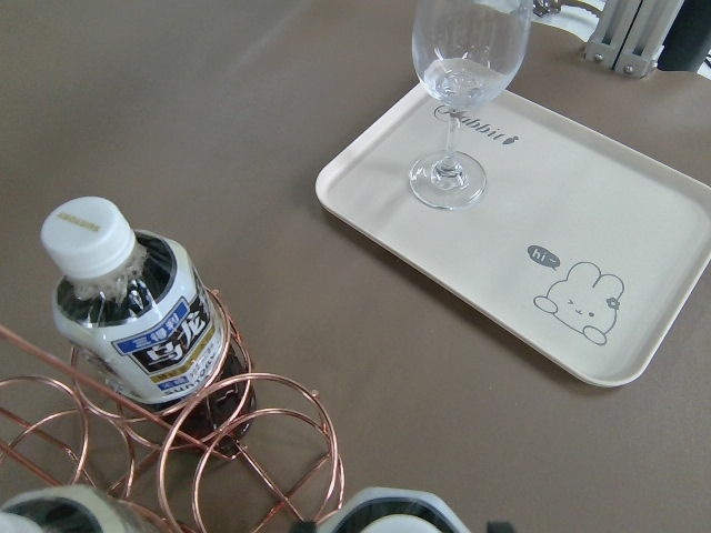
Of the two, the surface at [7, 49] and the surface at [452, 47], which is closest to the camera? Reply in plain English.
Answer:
The surface at [452, 47] is closest.
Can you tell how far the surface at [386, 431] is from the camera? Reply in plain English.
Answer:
Maybe 0.361 meters.
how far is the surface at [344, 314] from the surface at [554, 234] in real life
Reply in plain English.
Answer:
Estimated: 0.191 meters.
